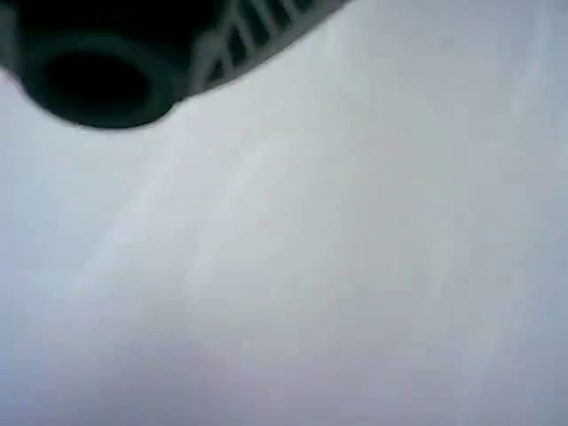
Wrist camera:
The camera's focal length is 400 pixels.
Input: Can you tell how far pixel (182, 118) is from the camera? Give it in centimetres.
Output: The picture puts pixel (182, 118) at a depth of 20.6 centimetres.
